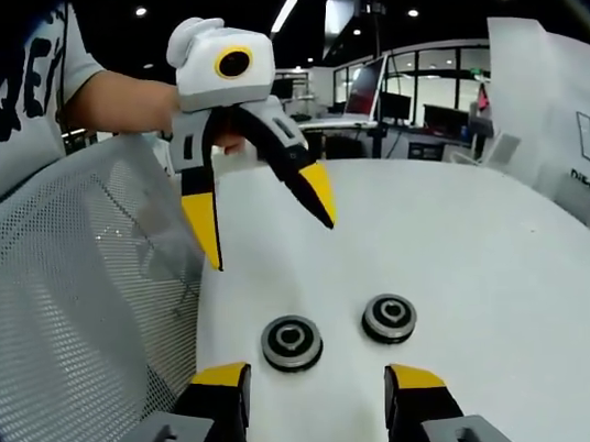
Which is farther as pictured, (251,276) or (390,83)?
(390,83)

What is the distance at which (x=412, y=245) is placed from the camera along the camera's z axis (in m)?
0.262

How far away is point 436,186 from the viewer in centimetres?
46.5

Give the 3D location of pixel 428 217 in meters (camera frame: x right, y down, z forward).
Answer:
(0.213, -0.011, 0.330)

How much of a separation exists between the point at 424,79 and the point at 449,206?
10.738 feet

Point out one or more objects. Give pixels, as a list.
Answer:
- black rubber ring (269, 343)

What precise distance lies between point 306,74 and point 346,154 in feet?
8.207

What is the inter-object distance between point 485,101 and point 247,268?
233.0cm

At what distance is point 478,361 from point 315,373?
133mm

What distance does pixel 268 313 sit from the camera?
7.27 inches

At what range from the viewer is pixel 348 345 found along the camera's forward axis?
152 millimetres

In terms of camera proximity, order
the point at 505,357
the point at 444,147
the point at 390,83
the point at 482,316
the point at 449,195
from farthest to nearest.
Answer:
the point at 390,83
the point at 444,147
the point at 449,195
the point at 482,316
the point at 505,357

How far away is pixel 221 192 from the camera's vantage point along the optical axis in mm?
448

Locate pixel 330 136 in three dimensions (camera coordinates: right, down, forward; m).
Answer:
(0.342, -0.858, 2.230)

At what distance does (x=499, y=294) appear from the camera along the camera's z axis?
0.173 meters

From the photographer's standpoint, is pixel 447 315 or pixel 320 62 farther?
pixel 320 62

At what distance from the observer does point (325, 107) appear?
3490mm

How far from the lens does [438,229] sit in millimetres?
297
